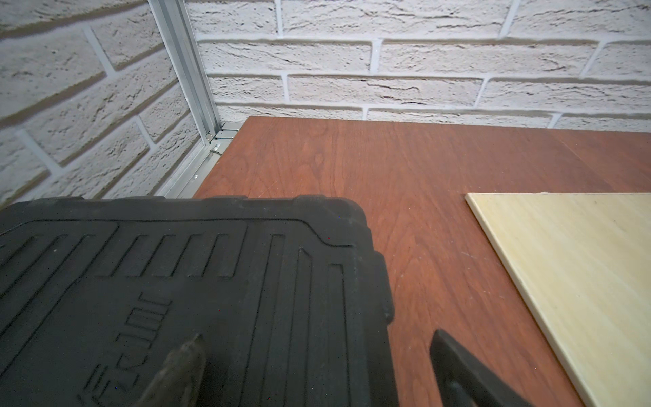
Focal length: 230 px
hmm, the large plywood board at (570, 242)... left of my hand or right? Looks like right.
Does the hand's line of travel pass the black tool case at (123, 276) at a distance of 1.8 inches or less? Yes or no? No
How far away along the pointing direction is the large plywood board at (570, 242) from the gripper fingertips? I'd say 4.9 inches.
How much further along its pointing direction must the tool tip go to reach the level of the black tool case at (123, 276)? Still 1.4 inches.
